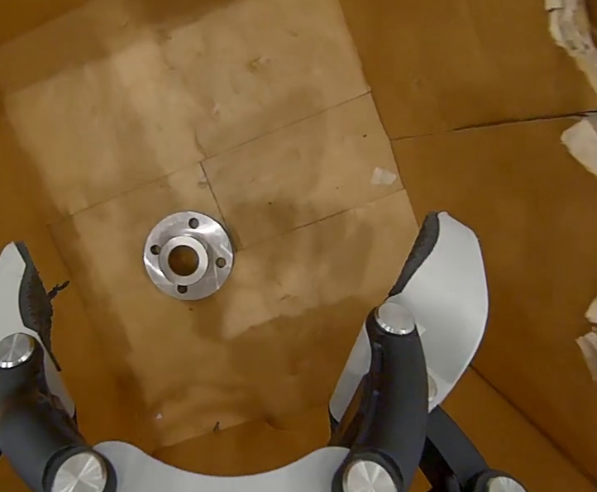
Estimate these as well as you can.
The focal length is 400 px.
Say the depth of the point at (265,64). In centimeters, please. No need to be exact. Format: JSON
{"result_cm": 23}
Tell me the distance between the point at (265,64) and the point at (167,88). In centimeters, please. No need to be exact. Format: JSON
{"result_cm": 6}
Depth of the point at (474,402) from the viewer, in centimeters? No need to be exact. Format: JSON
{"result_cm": 23}
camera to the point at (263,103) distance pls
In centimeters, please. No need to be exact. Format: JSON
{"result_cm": 23}
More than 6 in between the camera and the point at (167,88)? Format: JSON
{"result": true}
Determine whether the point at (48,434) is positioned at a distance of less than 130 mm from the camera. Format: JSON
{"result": true}
